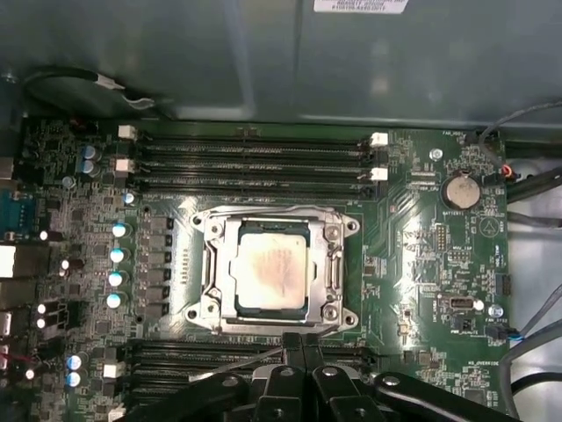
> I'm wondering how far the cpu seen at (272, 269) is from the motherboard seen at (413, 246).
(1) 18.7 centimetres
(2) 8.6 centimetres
(2) 8.6 centimetres
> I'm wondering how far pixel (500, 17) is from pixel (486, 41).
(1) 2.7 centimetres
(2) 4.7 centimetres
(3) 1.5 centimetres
(3) 1.5 centimetres
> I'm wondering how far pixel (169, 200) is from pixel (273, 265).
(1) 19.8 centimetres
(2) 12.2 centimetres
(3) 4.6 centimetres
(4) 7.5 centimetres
(4) 7.5 centimetres
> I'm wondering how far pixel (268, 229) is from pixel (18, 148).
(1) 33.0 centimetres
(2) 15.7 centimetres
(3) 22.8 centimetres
(2) 15.7 centimetres
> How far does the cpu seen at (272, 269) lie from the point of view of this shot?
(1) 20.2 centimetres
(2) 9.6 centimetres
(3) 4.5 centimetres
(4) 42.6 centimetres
(1) 20.2 centimetres
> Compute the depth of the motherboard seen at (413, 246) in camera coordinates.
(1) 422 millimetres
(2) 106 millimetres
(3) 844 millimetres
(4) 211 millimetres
(4) 211 millimetres
